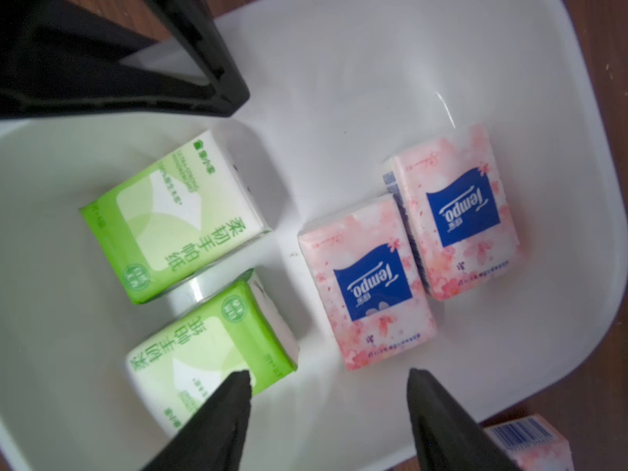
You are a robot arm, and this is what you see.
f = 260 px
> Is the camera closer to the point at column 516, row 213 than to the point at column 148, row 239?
No.
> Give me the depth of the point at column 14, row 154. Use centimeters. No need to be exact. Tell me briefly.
The camera is 10 centimeters from the point at column 14, row 154.
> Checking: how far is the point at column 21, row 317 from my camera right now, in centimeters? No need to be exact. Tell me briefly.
Roughly 11 centimeters from the viewpoint.
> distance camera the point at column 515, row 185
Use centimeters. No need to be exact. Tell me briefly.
Looks like 15 centimeters.
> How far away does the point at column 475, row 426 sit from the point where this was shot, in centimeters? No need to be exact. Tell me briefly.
7 centimeters, roughly.
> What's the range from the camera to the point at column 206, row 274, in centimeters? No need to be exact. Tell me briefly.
Depth: 16 centimeters.
